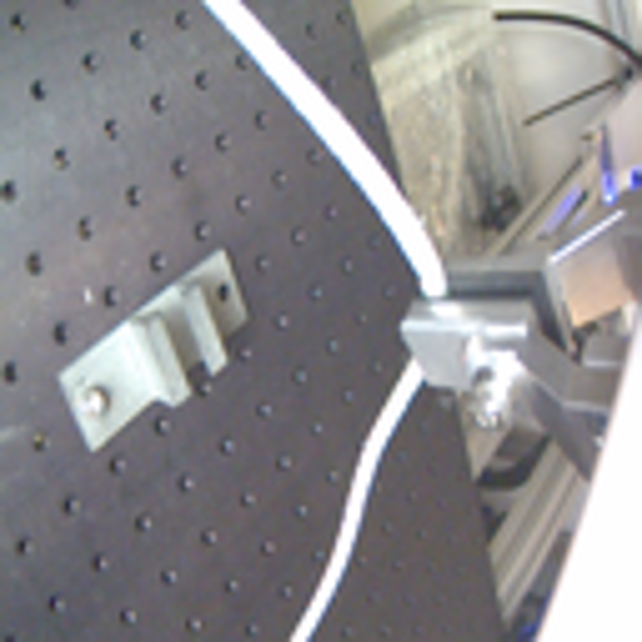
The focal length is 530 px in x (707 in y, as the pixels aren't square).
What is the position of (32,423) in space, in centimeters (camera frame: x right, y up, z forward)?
(-11.5, -3.2, 19.3)

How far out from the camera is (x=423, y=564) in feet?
1.12

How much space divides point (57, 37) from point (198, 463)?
6.17 inches

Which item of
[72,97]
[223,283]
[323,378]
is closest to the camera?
[72,97]

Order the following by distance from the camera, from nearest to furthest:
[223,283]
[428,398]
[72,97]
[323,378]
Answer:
[72,97], [223,283], [323,378], [428,398]

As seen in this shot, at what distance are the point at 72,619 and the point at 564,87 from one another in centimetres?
83.1

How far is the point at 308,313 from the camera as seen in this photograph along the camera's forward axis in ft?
0.91

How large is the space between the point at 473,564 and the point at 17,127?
1.207 feet

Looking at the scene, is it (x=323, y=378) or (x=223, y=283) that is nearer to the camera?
(x=223, y=283)

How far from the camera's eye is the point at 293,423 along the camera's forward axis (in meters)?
0.27

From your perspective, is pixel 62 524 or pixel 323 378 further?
pixel 323 378

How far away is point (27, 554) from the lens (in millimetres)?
191

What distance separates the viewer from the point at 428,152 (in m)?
0.62

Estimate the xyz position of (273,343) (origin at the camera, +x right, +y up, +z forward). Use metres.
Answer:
(-0.022, -0.009, 0.264)

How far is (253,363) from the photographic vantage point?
257mm

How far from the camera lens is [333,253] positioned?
0.29 metres

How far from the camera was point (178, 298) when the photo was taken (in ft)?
0.76

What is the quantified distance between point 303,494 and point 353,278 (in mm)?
94

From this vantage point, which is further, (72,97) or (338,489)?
(338,489)

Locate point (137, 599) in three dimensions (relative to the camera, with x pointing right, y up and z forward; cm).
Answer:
(-8.2, -9.6, 22.1)

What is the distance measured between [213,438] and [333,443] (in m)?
0.07

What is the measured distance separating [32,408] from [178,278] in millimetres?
77

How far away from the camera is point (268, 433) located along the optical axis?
0.26 metres
